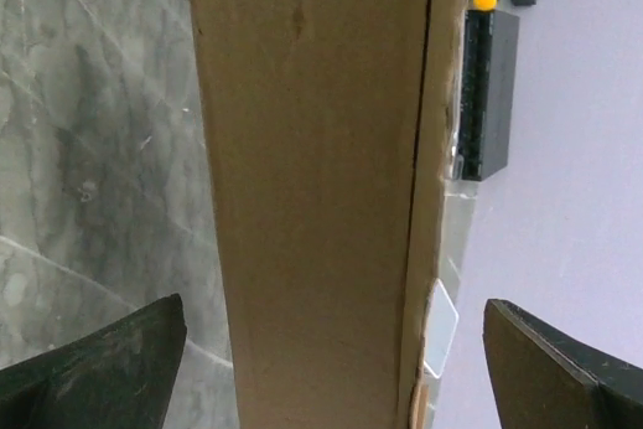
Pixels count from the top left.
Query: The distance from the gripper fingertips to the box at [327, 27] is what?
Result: 7.8 cm
